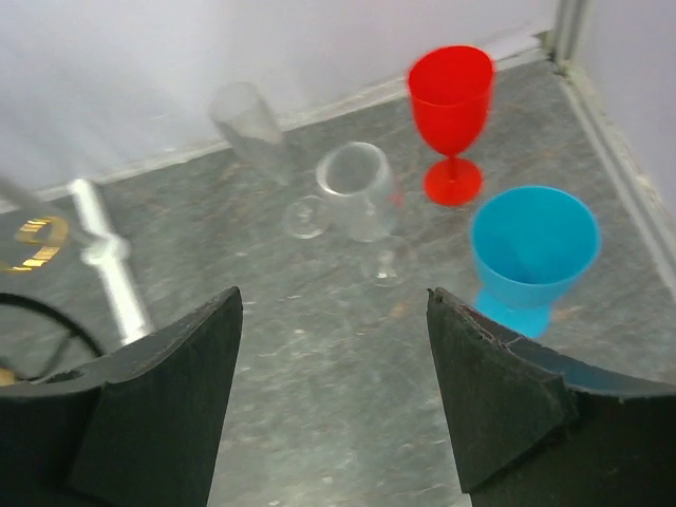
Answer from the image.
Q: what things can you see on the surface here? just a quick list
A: red goblet, blue cup, clear glasses, white stand
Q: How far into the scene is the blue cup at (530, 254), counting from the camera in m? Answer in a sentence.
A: The blue cup at (530, 254) sits about 0.37 m away.
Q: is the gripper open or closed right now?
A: open
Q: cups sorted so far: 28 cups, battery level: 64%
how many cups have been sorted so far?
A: 28 cups have been sorted so far.
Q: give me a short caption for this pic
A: gripper reaching toward colorful and clear cups
